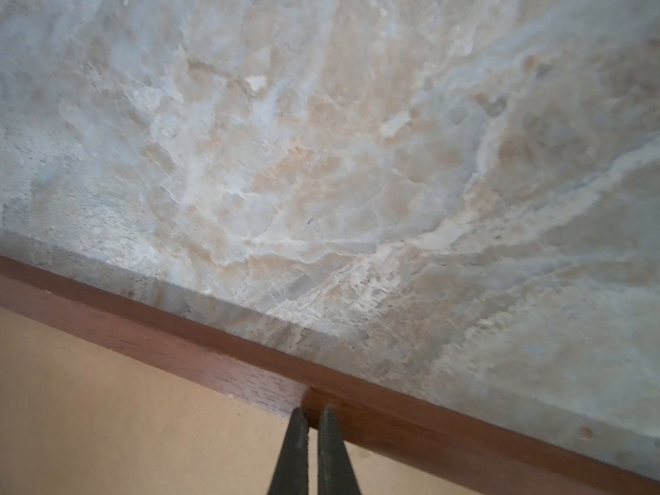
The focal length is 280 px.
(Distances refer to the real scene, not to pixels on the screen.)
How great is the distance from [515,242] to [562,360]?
4.0cm

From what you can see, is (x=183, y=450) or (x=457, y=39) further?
(x=183, y=450)

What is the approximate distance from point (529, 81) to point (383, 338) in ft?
0.298

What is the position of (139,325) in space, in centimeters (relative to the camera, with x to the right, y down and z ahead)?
(-7.5, 2.9, 10.4)

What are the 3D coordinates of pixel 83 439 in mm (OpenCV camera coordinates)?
(-122, 88, 126)

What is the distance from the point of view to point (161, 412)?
0.117 meters

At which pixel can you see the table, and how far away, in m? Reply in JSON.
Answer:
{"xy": [364, 171], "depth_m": 0.101}

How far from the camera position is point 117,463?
4.86 inches

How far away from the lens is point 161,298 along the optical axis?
0.119 metres

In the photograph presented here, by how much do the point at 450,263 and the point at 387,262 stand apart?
21 mm

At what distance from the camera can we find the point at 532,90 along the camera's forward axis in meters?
0.091

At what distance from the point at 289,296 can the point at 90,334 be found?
3.41 inches

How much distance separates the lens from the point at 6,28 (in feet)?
0.419

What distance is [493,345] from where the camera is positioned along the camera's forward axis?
97mm

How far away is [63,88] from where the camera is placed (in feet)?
0.403

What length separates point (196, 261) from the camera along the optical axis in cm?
11.5

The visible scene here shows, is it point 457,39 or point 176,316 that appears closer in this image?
point 457,39
